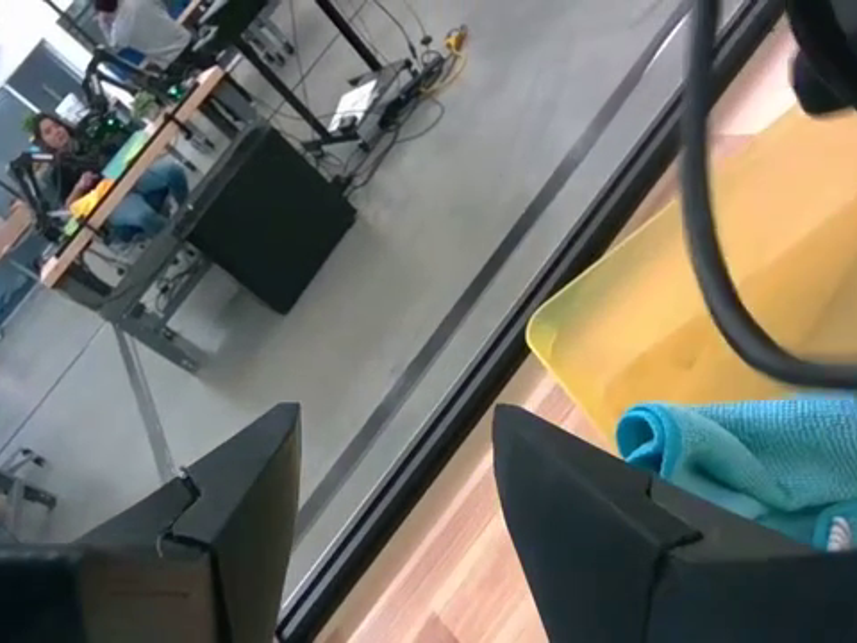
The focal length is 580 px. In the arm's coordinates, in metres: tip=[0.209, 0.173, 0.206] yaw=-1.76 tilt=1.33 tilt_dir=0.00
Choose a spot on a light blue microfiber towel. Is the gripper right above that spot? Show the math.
Light blue microfiber towel: pixel (797, 461)
Where the gripper would land: below the image
Gap right in the image ≈ 0.069 m
Gap up in the image ≈ 0.058 m
Image right, in the arm's axes = (cos(yaw), sin(yaw)) = (cos(-1.76), sin(-1.76)) = (-0.188, -0.982)
Image up, in the arm's axes = (-sin(yaw), cos(yaw)) = (0.982, -0.188)
Move = gap right * image right + gap up * image up = 0.069 * (-0.188, -0.982) + 0.058 * (0.982, -0.188) = (0.044, -0.079) m
New position = tip + move = (0.209, 0.173) + (0.044, -0.079) = (0.253, 0.094) m
Distance to move = sqrt(0.044^2 + (-0.079)^2) = 0.090 m
Lined up (within 0.02 m)? 0.090 >= 0.02, so no
